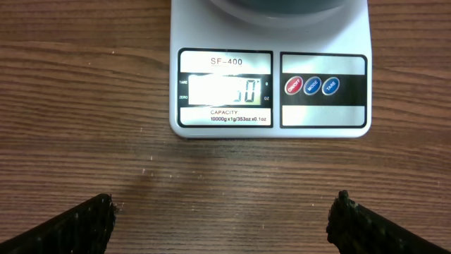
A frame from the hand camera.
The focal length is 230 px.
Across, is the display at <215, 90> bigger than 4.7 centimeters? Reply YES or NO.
NO

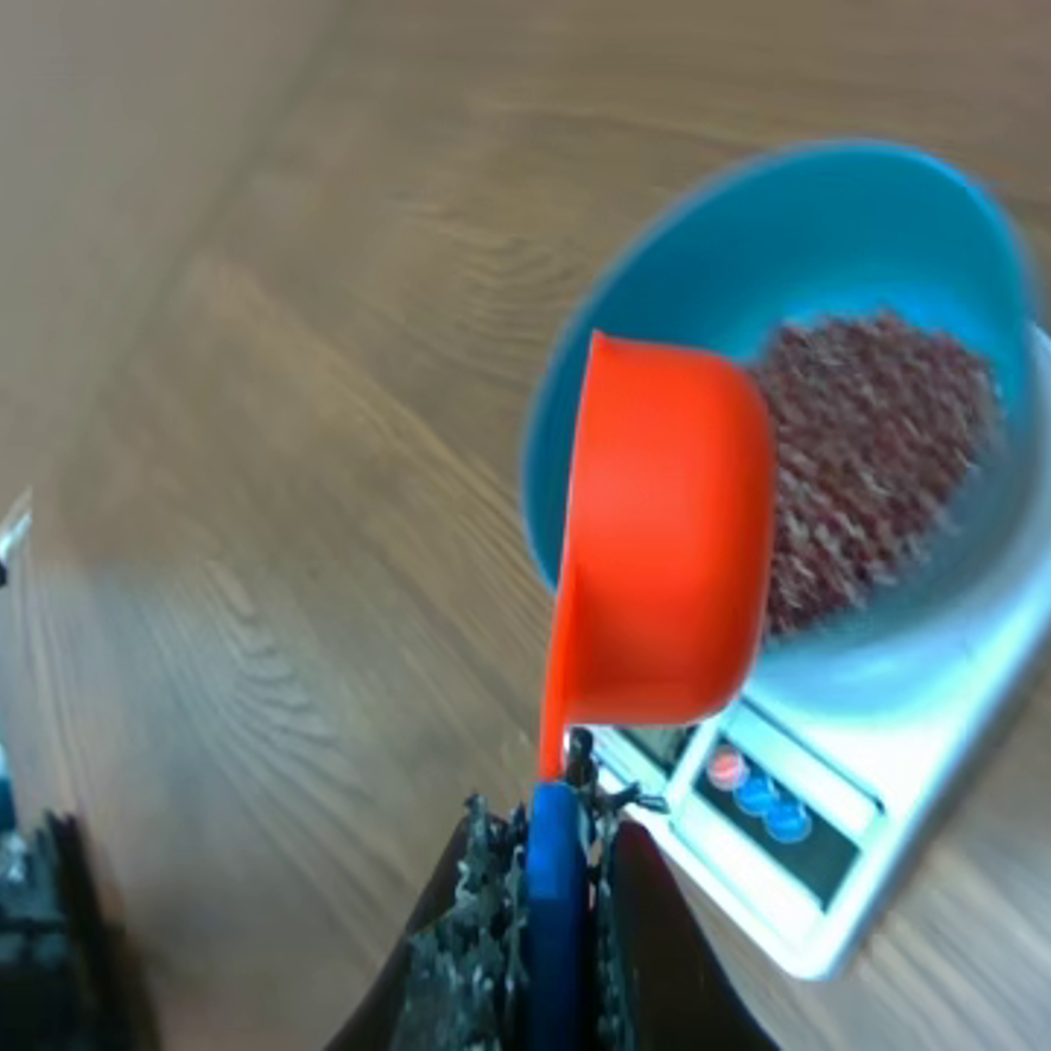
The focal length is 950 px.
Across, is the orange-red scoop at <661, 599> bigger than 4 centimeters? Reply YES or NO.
NO

